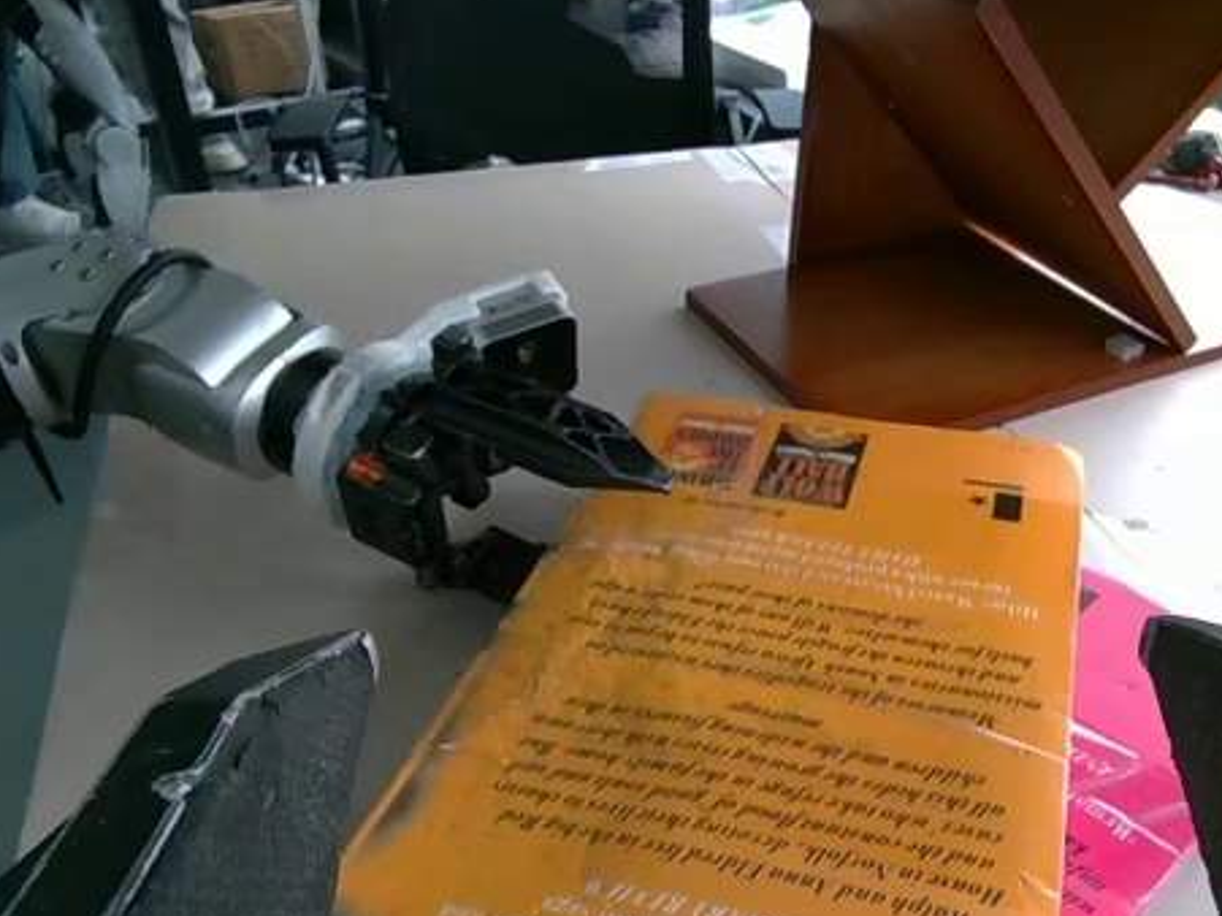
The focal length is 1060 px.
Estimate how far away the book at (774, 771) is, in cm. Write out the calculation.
Physical size ≈ 14.0 cm
Edges: (435, 729), (1064, 807)
Size in pixels = √((1064 - 435)² + (807 - 729)²) = 634 px
Depth = focal length · physical size / size in pixels = 1060 · 14.0 / 634 = 23.4 cm
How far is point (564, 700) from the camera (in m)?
0.253
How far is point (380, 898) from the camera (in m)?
0.215
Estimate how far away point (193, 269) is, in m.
0.354
